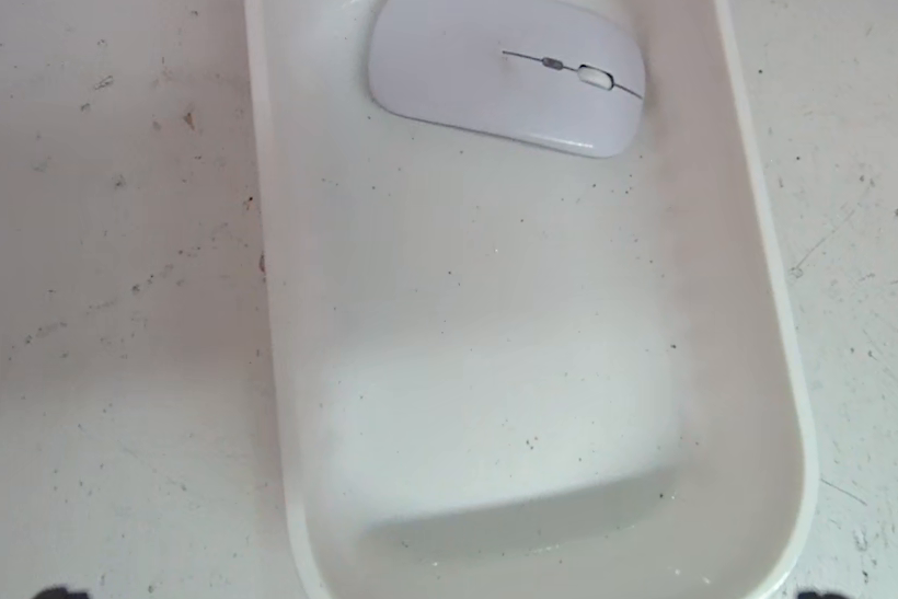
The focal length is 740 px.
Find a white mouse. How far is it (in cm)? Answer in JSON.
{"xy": [509, 68], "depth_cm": 28.0}
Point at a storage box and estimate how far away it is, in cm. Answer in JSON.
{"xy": [503, 349], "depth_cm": 28.4}
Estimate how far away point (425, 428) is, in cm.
27.5
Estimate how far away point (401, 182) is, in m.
0.292
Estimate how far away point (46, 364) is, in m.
0.266
